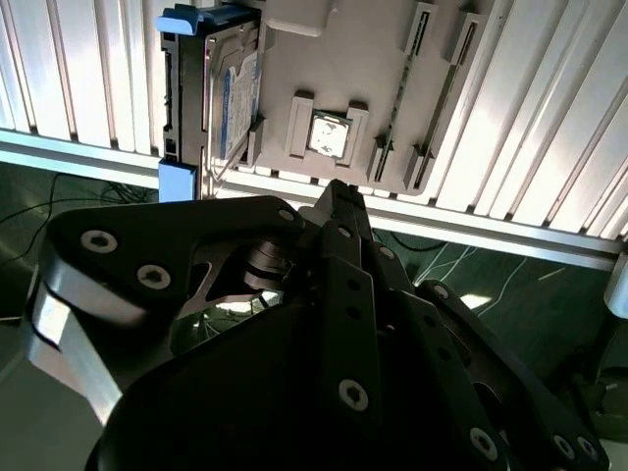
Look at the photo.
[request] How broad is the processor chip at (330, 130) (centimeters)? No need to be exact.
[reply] 3
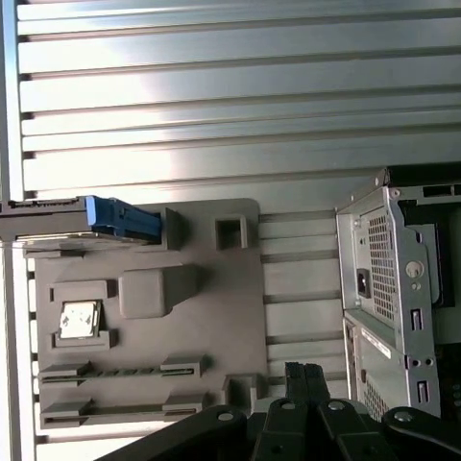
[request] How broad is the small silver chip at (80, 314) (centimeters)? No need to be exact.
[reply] 4
